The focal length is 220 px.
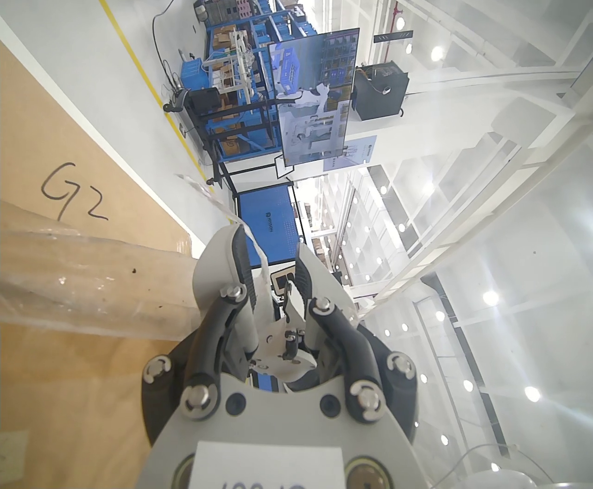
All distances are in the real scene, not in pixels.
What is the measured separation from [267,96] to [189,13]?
228.6cm

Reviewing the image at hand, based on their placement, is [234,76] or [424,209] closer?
[234,76]

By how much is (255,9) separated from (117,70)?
5050mm

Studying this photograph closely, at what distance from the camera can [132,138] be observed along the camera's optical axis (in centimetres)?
142.2

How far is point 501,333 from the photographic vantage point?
5.17 metres

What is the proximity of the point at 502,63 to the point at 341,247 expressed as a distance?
19.373 feet

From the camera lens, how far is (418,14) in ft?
15.52

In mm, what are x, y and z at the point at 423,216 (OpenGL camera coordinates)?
(3737, 839, -5812)

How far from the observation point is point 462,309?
6.20m

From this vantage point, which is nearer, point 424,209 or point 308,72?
point 308,72

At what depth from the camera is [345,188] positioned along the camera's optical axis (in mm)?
6607

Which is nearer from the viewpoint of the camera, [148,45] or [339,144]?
[148,45]

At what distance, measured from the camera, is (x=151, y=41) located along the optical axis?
1.86 m

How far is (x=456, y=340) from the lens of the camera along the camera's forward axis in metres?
6.13

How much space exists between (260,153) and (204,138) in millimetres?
900

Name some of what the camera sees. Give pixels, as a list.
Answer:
- peeled tape strip (265, 275)

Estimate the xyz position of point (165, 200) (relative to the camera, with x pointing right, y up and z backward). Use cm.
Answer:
(-93.4, 38.0, -172.7)

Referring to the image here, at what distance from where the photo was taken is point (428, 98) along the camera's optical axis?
11.045 ft
